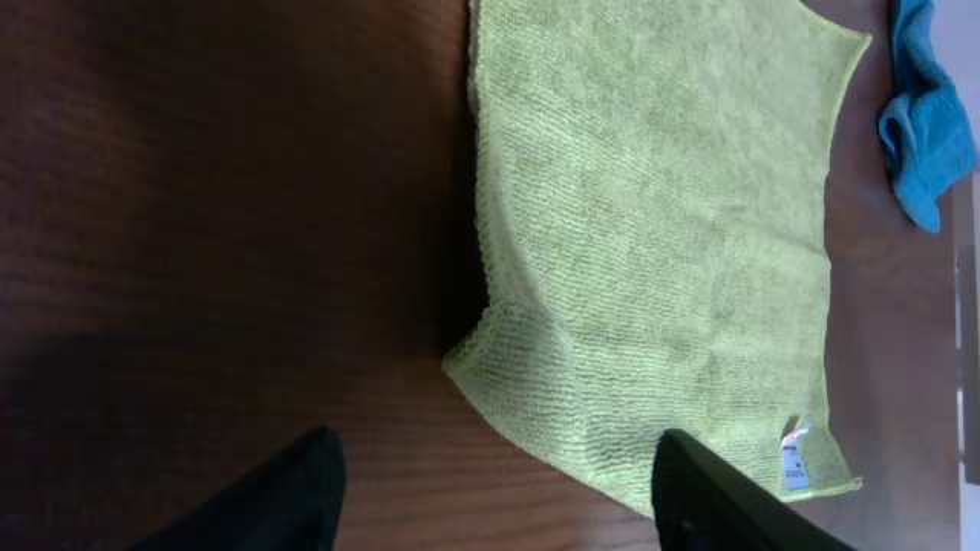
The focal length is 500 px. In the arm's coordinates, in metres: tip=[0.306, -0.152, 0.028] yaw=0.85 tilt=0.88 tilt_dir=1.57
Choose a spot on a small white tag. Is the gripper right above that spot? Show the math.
Small white tag: at (793, 467)
Going straight down, the gripper lands at: (387, 419)
Error right in the image ≈ 0.250 m
Error up in the image ≈ -0.059 m
Image right, in the arm's axes = (cos(yaw), sin(yaw)) = (cos(0.85), sin(0.85)) = (0.660, 0.751)
Image up, in the arm's axes = (-sin(yaw), cos(yaw)) = (-0.751, 0.660)
Move = error right × image right + error up × image up = 0.250 × (0.660, 0.751) + (-0.059) × (-0.751, 0.660) = (0.209, 0.149) m
Target = tip + move = (0.306, -0.152) + (0.209, 0.149) = (0.515, -0.003) m
Length of the move = √(0.209² + 0.149²) = 0.257 m
Lined up (within 0.02 m)? 0.257 ≥ 0.02, so no
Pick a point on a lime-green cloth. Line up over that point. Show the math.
Lime-green cloth: at (659, 101)
Going straight down, the gripper lands at: (387, 419)
Error right in the image ≈ 0.116 m
Error up in the image ≈ 0.113 m
Image right, in the arm's axes = (cos(yaw), sin(yaw)) = (cos(0.85), sin(0.85)) = (0.660, 0.751)
Image up, in the arm's axes = (-sin(yaw), cos(yaw)) = (-0.751, 0.660)
Move = error right × image right + error up × image up = 0.116 × (0.660, 0.751) + 0.113 × (-0.751, 0.660) = (-0.008, 0.162) m
Target = tip + move = (0.306, -0.152) + (-0.008, 0.162) = (0.298, 0.010) m
Length of the move = √((-0.008)² + 0.162²) = 0.162 m
Lined up before moving (within 0.02 m)? 0.162 ≥ 0.02, so no
